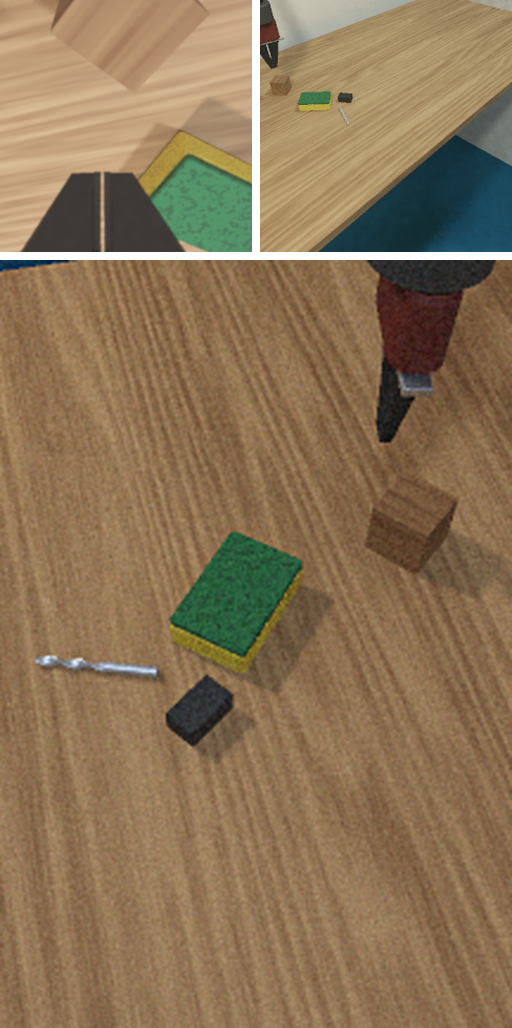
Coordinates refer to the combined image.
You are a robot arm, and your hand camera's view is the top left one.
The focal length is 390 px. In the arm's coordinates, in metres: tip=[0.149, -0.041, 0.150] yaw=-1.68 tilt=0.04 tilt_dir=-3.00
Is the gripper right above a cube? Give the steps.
Cube: at (127, 11)
Spot straight below the gripper: (99, 50)
Error right in the image ≈ 0.010 m
Error up in the image ≈ 0.035 m
Image right, in the arm's axes = (cos(yaw), sin(yaw)) = (cos(-1.68), sin(-1.68)) = (-0.109, -0.994)
Image up, in the arm's axes = (-sin(yaw), cos(yaw)) = (0.994, -0.109)
Move = error right × image right + error up × image up = 0.010 × (-0.109, -0.994) + 0.035 × (0.994, -0.109) = (0.034, -0.014) m
Goal = tip + move = (0.149, -0.041) + (0.034, -0.014) = (0.183, -0.055) m
Distance to move = √(0.034² + (-0.014)²) = 0.037 m
Lined up (within 0.02 m)? 0.037 ≥ 0.02, so no
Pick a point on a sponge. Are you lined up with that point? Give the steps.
Sponge: at (219, 201)
Spot straight below the gripper: (99, 50)
Error right in the image ≈ 0.070 m
Error up in the image ≈ -0.084 m
Image right, in the arm's axes = (cos(yaw), sin(yaw)) = (cos(-1.68), sin(-1.68)) = (-0.109, -0.994)
Image up, in the arm's axes = (-sin(yaw), cos(yaw)) = (0.994, -0.109)
Move = error right × image right + error up × image up = 0.070 × (-0.109, -0.994) + (-0.084) × (0.994, -0.109) = (-0.091, -0.060) m
Goal = tip + move = (0.149, -0.041) + (-0.091, -0.060) = (0.058, -0.101) m
Distance to move = √((-0.091)² + (-0.060)²) = 0.109 m
Lined up (within 0.02 m)? 0.109 ≥ 0.02, so no
